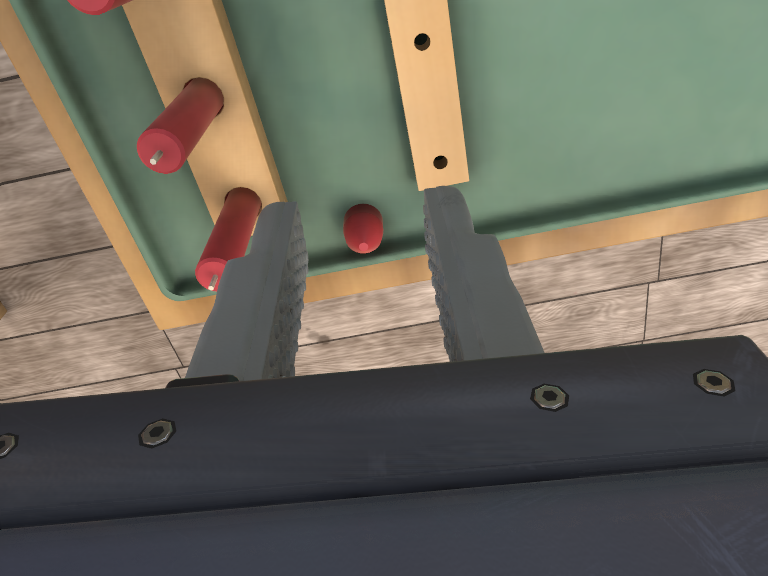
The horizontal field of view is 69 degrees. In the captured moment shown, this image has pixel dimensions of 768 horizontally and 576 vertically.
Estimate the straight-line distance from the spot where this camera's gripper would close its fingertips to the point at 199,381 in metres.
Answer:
0.081

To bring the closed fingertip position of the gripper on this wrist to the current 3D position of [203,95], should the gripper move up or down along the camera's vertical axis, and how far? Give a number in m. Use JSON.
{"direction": "up", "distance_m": 0.049}

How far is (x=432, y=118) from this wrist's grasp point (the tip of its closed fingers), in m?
0.083

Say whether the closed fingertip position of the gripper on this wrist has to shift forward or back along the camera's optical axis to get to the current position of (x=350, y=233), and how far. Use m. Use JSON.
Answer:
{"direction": "forward", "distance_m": 0.081}

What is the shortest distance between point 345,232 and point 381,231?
16 millimetres

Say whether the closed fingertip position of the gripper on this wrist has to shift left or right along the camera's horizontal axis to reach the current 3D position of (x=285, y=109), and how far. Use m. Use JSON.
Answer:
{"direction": "left", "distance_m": 0.035}

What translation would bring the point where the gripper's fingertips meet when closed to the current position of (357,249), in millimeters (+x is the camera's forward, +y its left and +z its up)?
(81, 6, -2)

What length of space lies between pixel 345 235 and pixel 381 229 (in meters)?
0.016

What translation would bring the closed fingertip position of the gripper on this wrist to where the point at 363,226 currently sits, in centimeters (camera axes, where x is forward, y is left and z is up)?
(7.9, 0.3, 0.8)

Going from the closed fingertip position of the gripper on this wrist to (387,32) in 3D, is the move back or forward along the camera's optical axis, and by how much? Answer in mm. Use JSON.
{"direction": "forward", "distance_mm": 52}

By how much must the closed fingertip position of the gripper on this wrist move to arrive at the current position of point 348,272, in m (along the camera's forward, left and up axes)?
(0.120, 0.012, -0.010)

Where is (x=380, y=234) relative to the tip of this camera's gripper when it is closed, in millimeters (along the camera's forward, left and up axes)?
(83, -4, 5)

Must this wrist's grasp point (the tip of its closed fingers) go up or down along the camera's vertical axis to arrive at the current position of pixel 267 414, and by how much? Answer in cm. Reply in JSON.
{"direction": "down", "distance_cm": 3.5}

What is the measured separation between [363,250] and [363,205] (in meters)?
0.024

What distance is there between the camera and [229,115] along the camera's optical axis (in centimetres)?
21.7

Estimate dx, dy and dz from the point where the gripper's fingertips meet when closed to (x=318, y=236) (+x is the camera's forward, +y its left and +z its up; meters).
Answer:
(0.101, 0.025, 0.006)

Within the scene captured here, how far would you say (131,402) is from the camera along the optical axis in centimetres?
7.7

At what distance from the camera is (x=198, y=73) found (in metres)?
0.208

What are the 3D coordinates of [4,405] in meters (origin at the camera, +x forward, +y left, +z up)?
(0.079, 0.053, -0.017)

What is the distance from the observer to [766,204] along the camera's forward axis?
27.0cm
